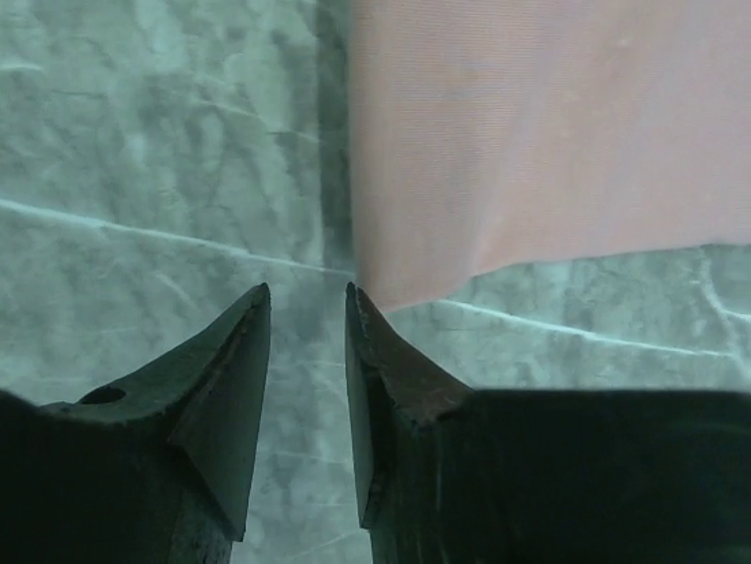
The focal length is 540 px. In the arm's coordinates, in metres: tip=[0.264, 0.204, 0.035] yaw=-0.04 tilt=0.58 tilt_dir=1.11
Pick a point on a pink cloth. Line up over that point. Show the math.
Pink cloth: pixel (552, 58)
Where the gripper would land: (288, 264)
Offset right in the picture ≈ 0.086 m
Offset up in the picture ≈ 0.062 m
Picture right, in the arm's axes = (cos(yaw), sin(yaw)) = (cos(-0.04), sin(-0.04)) = (0.999, -0.040)
Picture up, in the arm's axes = (-sin(yaw), cos(yaw)) = (0.040, 0.999)
Move = offset right × picture right + offset up × picture up = 0.086 × (0.999, -0.040) + 0.062 × (0.040, 0.999) = (0.088, 0.058) m
Goal = tip + move = (0.264, 0.204) + (0.088, 0.058) = (0.352, 0.262) m
Length of the move = √(0.088² + 0.058²) = 0.105 m
Lined up already (within 0.02 m)? 0.105 ≥ 0.02, so no
